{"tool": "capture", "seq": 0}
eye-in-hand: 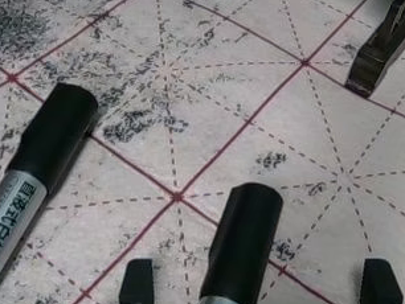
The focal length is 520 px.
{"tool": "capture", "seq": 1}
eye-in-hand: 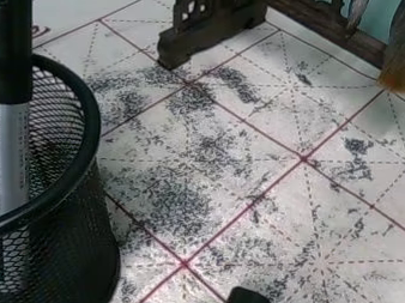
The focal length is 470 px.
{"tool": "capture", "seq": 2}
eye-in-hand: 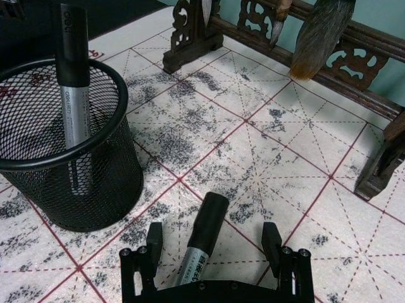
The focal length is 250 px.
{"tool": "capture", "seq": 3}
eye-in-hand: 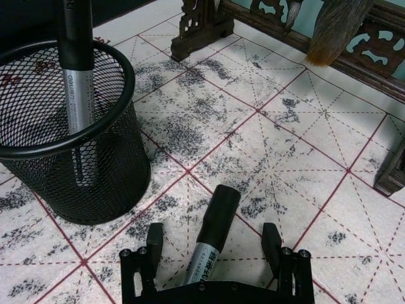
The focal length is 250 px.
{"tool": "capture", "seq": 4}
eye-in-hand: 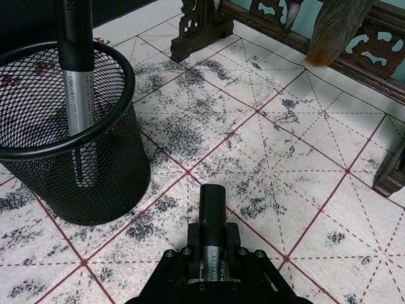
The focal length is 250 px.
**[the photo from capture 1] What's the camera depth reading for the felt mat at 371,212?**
257 millimetres

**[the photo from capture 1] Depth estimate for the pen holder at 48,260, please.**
166 millimetres

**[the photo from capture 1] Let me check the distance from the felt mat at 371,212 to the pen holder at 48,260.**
174 millimetres

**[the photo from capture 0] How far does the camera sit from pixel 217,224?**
202 millimetres

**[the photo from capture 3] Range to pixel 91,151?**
127 millimetres

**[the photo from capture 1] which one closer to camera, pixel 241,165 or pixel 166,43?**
pixel 241,165

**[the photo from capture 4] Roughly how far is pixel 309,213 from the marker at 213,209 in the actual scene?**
83 millimetres

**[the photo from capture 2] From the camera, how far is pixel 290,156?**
241 millimetres

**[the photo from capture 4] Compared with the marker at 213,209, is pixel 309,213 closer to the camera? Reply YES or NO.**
NO

